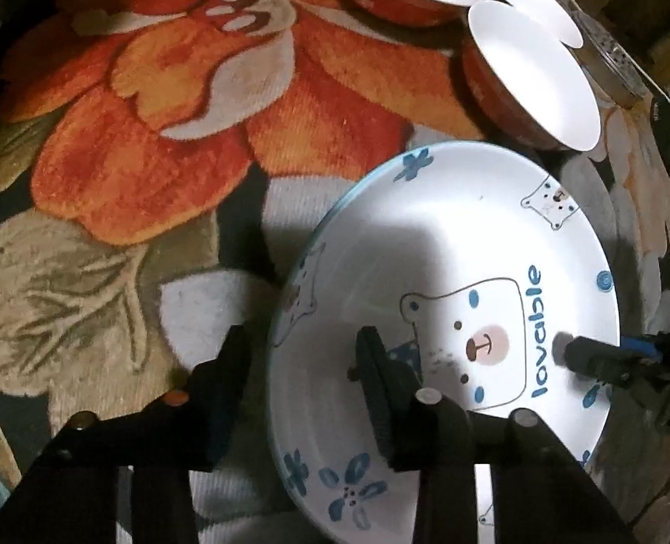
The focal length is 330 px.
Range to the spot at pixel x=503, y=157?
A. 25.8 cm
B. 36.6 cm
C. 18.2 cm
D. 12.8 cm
D
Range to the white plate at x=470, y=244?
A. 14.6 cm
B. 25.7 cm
A
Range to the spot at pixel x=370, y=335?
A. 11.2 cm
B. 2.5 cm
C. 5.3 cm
A
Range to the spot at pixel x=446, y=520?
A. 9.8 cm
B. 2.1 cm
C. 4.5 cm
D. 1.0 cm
C
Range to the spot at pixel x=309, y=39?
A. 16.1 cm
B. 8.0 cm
A
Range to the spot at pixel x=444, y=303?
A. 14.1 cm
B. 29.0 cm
A
